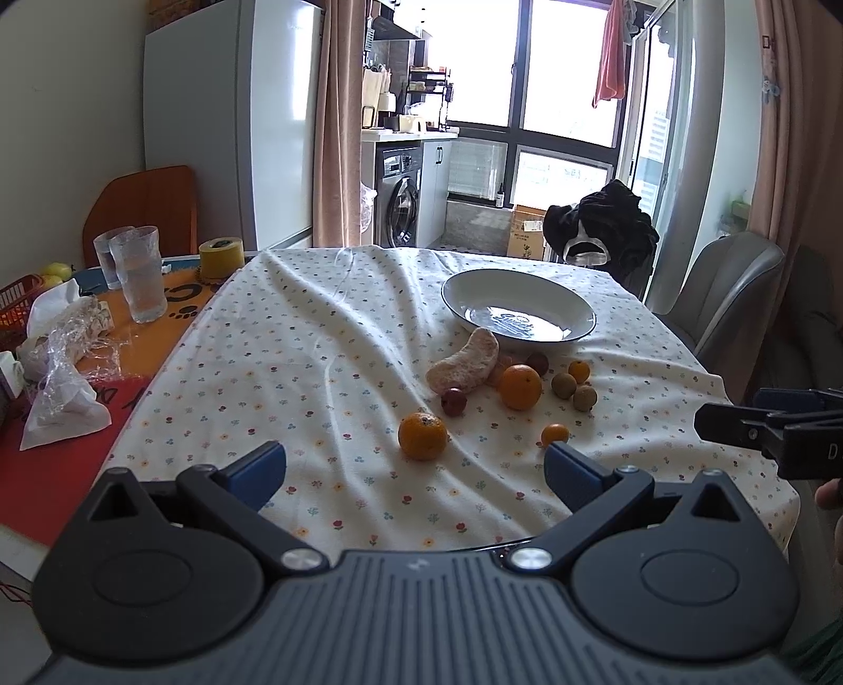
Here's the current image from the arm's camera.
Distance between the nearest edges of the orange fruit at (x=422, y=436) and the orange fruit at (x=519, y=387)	0.09 m
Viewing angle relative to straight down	57°
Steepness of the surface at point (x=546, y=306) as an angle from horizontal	26°
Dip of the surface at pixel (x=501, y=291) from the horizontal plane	31°
